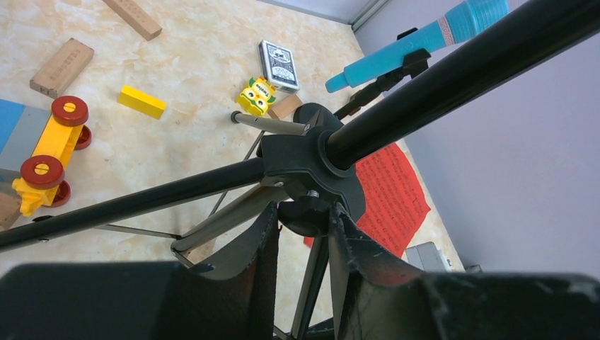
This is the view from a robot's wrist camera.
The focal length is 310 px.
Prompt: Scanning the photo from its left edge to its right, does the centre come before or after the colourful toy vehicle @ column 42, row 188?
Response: After.

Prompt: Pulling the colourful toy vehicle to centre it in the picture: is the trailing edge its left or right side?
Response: Left.

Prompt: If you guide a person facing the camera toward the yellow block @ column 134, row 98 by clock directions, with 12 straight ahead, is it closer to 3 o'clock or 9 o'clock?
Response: 3 o'clock.

